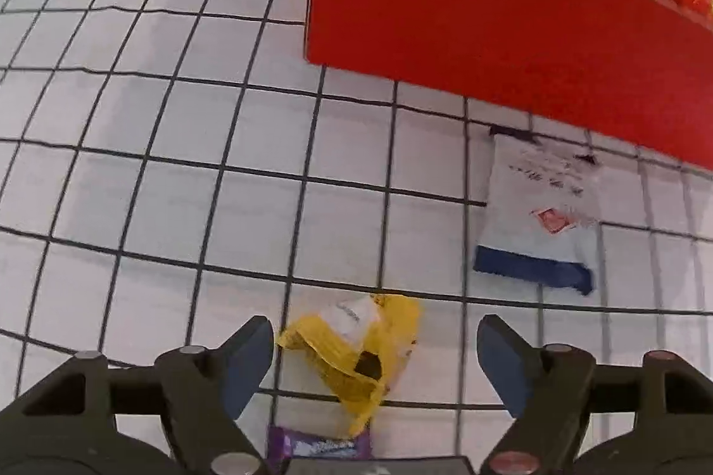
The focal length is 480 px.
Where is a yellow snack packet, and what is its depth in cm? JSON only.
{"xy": [357, 345], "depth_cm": 17.3}
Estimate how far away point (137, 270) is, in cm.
18.4
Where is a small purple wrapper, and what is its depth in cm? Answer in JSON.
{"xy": [287, 443], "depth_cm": 16.7}
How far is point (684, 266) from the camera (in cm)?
23.4
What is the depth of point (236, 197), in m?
0.205
